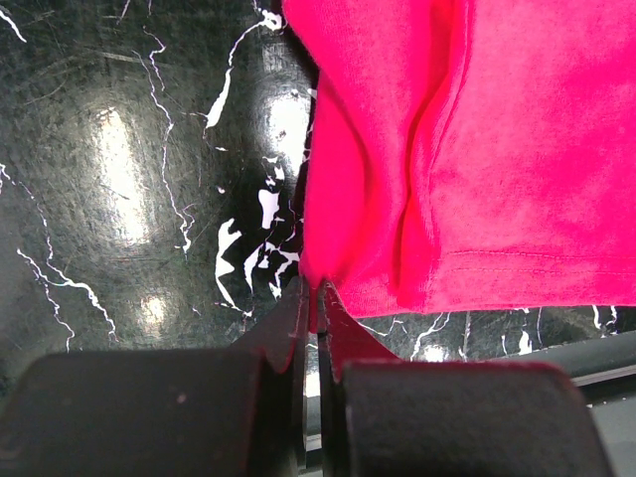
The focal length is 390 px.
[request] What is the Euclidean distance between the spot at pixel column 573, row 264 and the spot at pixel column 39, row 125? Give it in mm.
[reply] 199 mm.
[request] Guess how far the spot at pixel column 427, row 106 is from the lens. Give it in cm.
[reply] 12.3 cm.
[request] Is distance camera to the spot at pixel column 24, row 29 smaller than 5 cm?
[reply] No.
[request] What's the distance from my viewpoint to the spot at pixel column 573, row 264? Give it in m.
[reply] 0.156 m.
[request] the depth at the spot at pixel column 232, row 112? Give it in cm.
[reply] 12.8 cm.
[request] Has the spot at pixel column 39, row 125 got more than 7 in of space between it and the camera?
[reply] No.
